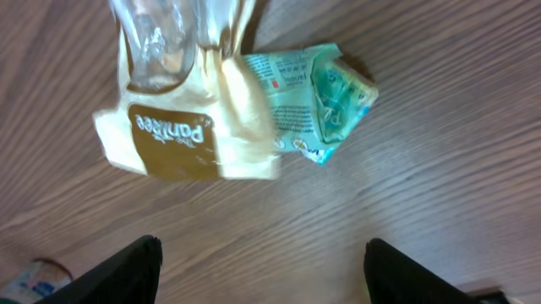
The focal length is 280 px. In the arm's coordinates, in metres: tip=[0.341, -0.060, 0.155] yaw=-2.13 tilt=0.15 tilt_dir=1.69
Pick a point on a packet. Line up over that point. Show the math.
Packet: pixel (322, 96)
Going straight down, the gripper lands at: (288, 113)
Error right in the picture ≈ 0.023 m
Error up in the picture ≈ 0.013 m
Picture right, in the arm's axes = (cos(yaw), sin(yaw)) = (cos(-2.13), sin(-2.13)) = (-0.531, -0.848)
Picture up, in the arm's axes = (-sin(yaw), cos(yaw)) = (0.848, -0.531)
Move = error right × picture right + error up × picture up = 0.023 × (-0.531, -0.848) + 0.013 × (0.848, -0.531) = (-0.001, -0.026) m
Target = tip + move = (0.341, -0.060) + (-0.001, -0.026) = (0.340, -0.086) m
Distance to move = √((-0.001)² + (-0.026)²) = 0.026 m
Already lined up (within 0.02 m)? 0.026 ≥ 0.02, so no
